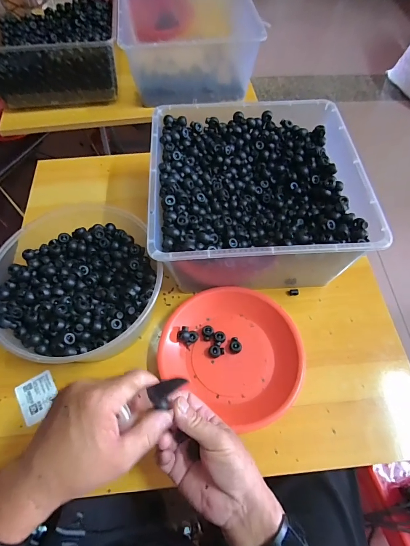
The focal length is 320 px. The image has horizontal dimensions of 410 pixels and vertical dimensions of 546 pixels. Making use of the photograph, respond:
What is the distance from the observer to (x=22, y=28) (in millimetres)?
736

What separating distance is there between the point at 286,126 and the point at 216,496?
1.725 feet

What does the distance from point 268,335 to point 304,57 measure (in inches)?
69.39

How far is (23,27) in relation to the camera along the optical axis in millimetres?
739

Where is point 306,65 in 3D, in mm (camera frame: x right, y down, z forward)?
(526, -1078, 1667)

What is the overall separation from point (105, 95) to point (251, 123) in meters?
0.397

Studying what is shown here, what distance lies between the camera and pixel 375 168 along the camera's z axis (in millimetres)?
1873

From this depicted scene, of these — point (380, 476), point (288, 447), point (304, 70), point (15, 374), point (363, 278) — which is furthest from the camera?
point (304, 70)

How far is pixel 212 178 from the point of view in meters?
0.511

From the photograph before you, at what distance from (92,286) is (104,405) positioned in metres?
0.222

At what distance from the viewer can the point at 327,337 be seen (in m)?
0.478

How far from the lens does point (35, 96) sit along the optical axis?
0.703 metres

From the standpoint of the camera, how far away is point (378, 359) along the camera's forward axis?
17.85 inches

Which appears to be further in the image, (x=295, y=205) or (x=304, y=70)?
(x=304, y=70)

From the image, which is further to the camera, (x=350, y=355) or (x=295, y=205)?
(x=295, y=205)

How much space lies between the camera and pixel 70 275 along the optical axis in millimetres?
439

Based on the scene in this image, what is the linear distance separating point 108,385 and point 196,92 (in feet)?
2.192

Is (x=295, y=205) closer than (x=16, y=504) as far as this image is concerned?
No

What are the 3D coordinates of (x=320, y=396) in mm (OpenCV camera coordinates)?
(156, 168, 436)

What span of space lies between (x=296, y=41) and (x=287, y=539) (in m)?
2.066

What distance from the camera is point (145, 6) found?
0.848 metres

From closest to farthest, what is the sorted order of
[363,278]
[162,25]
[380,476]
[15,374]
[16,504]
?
1. [16,504]
2. [15,374]
3. [363,278]
4. [380,476]
5. [162,25]

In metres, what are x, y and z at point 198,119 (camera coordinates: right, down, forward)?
(-0.011, -0.254, 0.531)
